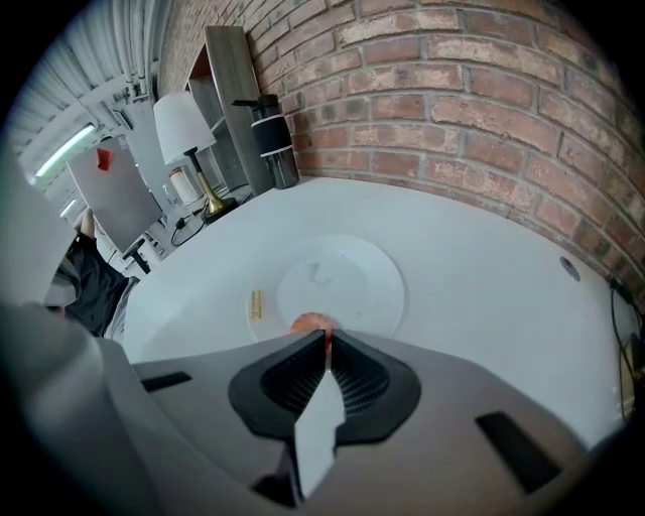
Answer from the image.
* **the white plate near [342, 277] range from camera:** 6.2 in
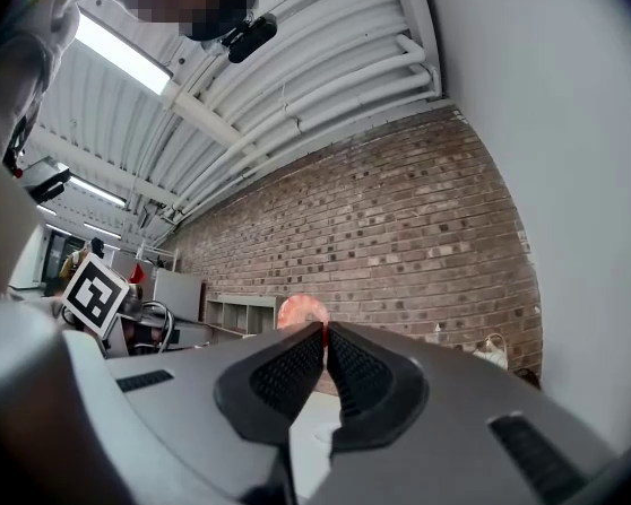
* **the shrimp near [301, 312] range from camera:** 4.8 in
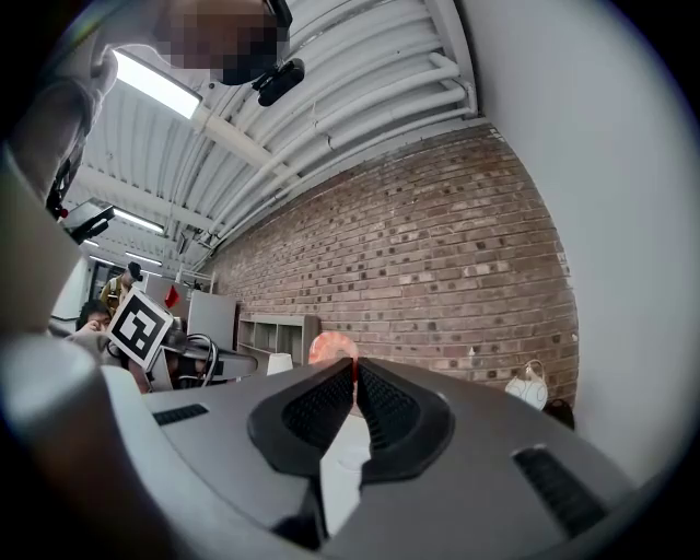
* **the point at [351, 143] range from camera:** 43.7 in
